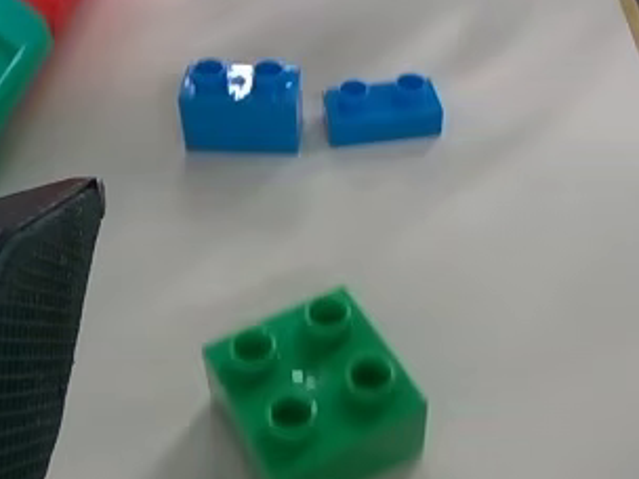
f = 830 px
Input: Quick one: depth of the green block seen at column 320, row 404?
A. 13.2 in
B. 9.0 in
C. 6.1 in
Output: C
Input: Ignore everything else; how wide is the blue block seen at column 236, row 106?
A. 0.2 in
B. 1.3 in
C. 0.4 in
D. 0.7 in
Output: B
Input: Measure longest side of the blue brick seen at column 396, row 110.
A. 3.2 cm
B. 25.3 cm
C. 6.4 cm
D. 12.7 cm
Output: A
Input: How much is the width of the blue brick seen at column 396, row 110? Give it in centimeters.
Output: 1.7 cm
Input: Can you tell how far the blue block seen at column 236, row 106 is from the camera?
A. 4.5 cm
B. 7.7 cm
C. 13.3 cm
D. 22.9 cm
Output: D
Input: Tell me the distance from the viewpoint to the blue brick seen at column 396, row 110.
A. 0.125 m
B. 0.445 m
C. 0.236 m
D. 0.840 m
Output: C
